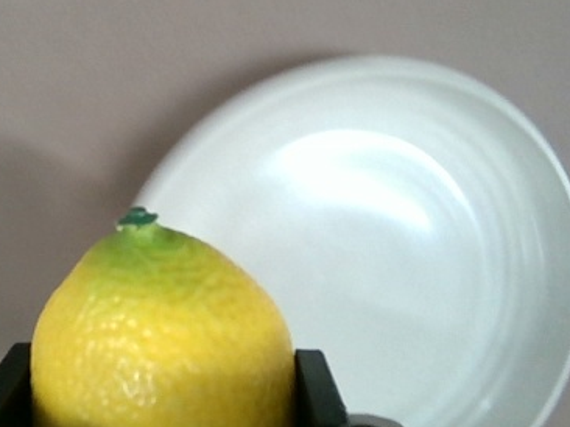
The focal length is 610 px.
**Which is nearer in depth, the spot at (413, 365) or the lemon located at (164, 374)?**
The lemon located at (164, 374).

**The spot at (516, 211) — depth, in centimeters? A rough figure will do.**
25 cm.

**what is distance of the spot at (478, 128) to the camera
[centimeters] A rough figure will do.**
23 cm.

